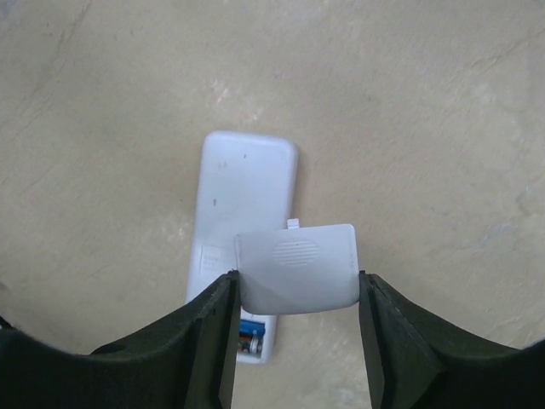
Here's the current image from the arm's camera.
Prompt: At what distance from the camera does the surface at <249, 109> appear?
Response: about 9 inches

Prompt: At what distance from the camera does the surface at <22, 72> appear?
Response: about 10 inches

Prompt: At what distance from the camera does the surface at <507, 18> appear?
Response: about 7 inches

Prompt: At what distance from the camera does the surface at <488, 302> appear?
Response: about 8 inches

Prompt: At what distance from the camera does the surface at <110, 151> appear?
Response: about 10 inches

